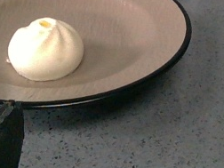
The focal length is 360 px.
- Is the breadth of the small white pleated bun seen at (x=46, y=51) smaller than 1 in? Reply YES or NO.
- NO
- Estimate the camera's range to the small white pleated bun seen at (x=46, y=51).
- Approx. 10.2 in
